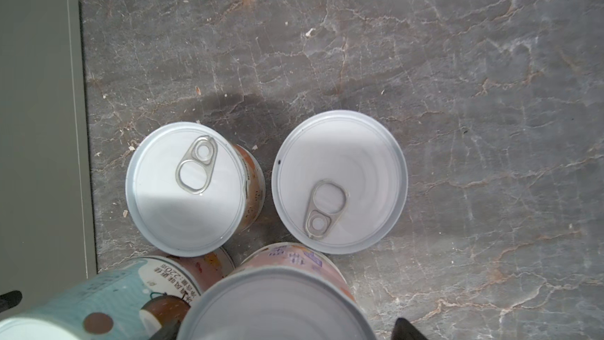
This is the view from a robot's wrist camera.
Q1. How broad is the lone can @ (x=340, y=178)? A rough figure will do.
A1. Roughly 76 millimetres

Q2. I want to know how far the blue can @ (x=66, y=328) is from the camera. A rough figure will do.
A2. Roughly 82 millimetres

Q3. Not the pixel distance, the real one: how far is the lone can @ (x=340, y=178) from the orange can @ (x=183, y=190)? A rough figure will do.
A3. Roughly 93 millimetres

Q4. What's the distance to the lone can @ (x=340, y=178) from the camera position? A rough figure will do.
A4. Roughly 133 millimetres

